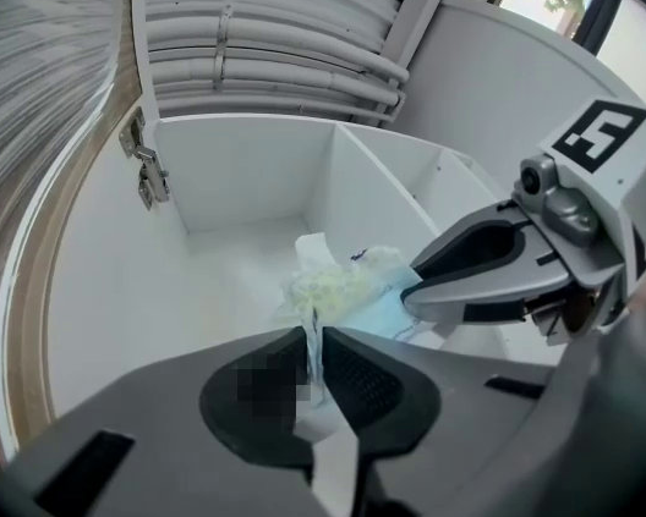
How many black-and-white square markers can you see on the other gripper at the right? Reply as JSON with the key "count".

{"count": 1}

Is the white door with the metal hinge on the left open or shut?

Open

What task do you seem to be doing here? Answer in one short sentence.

Two grippers seem to be handling a soft, pale crumpled item at a white cabinet compartment.

The surface at <415, 276> closer than the surface at <421, 355>? Reply YES or NO.

NO

